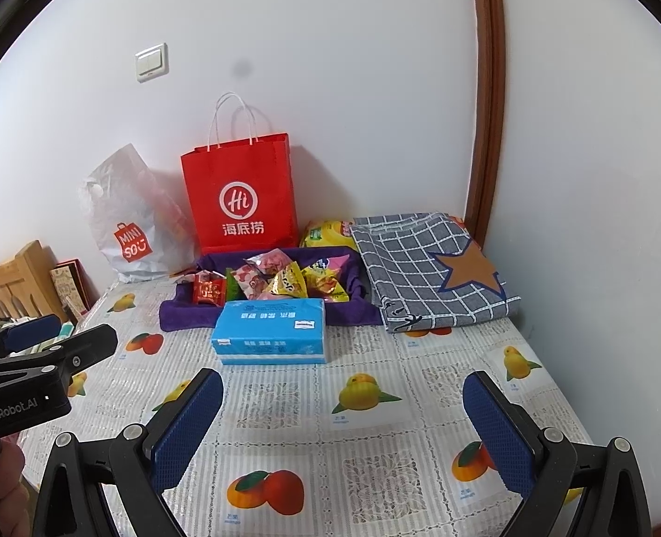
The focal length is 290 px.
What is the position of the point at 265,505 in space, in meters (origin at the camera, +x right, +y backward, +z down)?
(-0.069, -0.209, 0.234)

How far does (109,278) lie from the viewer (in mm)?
758

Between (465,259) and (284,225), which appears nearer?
(465,259)

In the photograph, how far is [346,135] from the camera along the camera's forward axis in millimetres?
608

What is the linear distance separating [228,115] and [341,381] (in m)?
0.591

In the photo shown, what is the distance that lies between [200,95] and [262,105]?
155 mm

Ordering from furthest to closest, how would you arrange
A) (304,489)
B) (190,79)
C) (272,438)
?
(190,79) > (272,438) > (304,489)

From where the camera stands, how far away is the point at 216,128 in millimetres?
570

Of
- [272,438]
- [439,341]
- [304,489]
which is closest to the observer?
[304,489]

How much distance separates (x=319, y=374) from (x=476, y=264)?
373 mm

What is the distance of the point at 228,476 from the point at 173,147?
67.6cm

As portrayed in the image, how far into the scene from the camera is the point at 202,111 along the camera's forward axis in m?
0.542

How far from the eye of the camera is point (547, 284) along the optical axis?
454 millimetres

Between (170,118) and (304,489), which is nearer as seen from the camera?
(304,489)

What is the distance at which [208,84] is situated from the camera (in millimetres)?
510

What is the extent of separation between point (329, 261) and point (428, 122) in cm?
41.7

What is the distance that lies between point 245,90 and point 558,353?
2.789 ft

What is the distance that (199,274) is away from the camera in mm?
529

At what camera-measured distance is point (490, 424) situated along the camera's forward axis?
2.98 inches

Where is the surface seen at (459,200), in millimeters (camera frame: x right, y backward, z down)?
(343, -701, -188)

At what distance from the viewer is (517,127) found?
484 millimetres

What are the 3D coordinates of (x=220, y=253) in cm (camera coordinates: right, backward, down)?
(-24.9, -61.4, -3.6)
